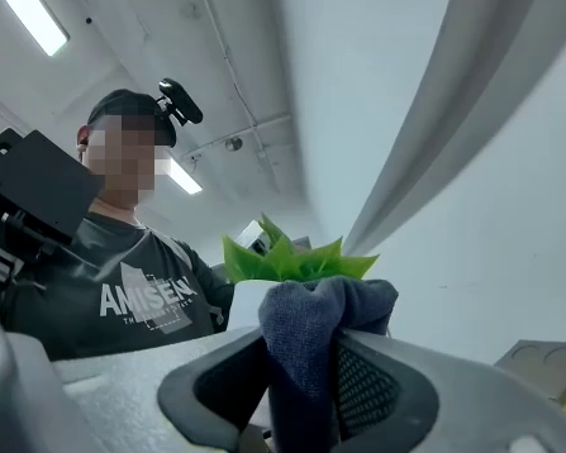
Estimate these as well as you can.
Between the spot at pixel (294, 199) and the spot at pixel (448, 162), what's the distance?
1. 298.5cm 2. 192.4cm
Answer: 1. 298.5cm
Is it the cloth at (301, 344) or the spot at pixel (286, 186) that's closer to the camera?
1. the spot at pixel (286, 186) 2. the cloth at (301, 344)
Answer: 2. the cloth at (301, 344)
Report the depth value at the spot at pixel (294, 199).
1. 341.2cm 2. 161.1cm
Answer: 1. 341.2cm
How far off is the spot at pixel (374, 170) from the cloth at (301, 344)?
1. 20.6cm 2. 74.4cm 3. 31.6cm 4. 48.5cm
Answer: 2. 74.4cm
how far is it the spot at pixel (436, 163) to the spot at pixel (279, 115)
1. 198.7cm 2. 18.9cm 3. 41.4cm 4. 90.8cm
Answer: 1. 198.7cm
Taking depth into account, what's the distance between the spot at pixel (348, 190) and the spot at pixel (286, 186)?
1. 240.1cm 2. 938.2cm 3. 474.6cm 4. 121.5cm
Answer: 1. 240.1cm
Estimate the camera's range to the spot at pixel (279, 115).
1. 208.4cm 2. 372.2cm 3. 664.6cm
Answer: 1. 208.4cm
